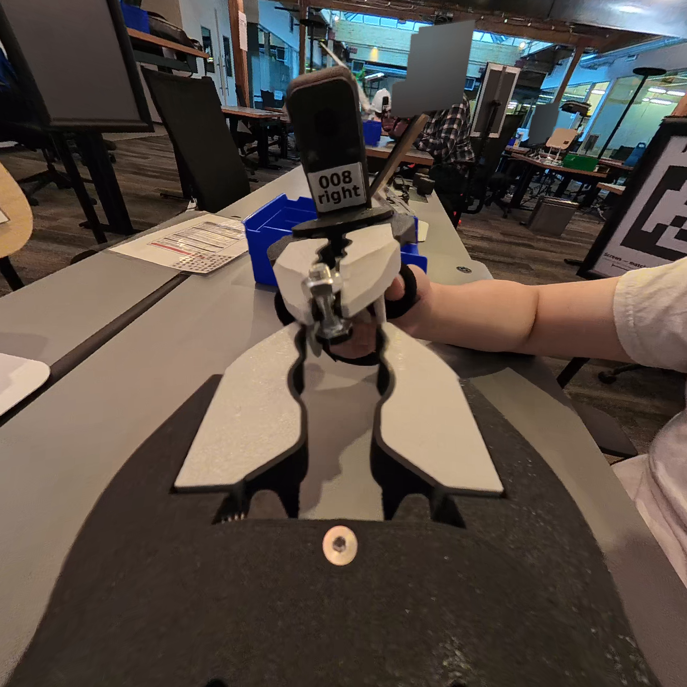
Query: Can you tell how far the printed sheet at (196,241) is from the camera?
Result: 59.2 cm
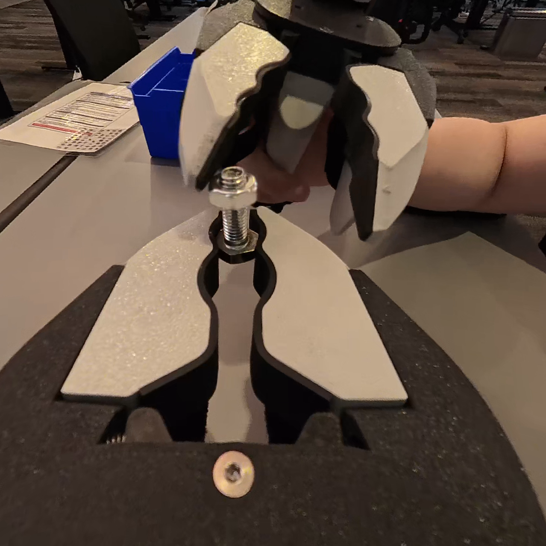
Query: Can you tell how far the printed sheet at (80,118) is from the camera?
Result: 54.4 cm
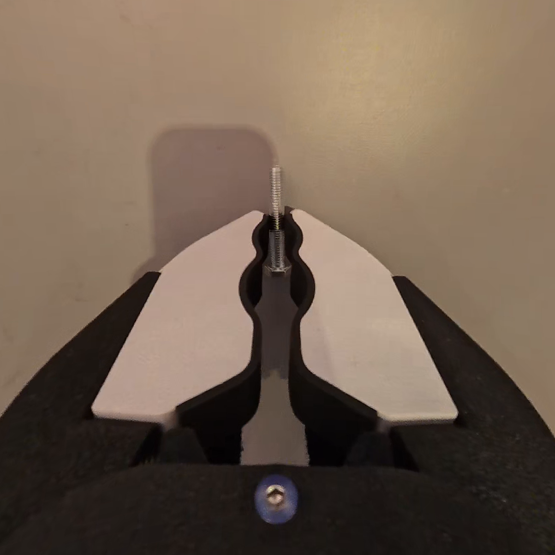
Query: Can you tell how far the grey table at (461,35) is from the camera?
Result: 12.0 cm
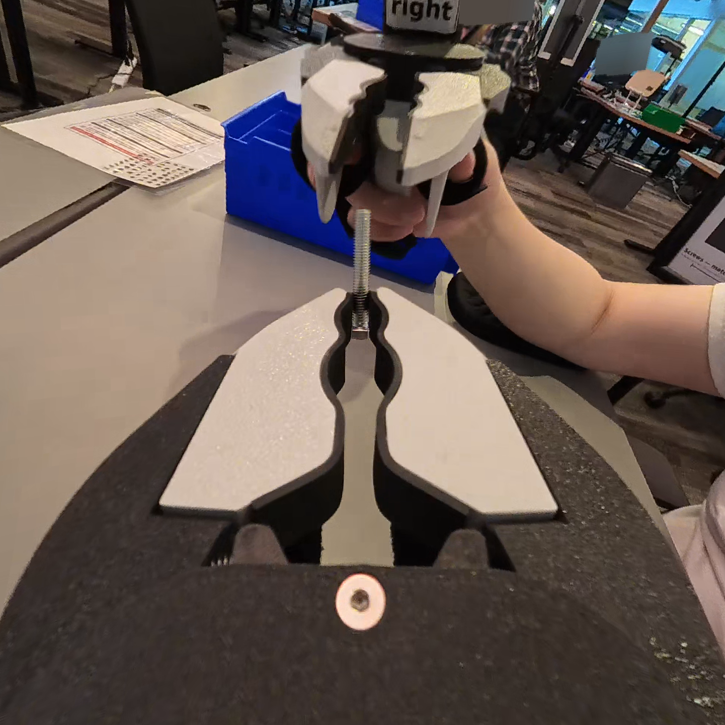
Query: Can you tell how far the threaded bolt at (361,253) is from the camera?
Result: 12.8 cm
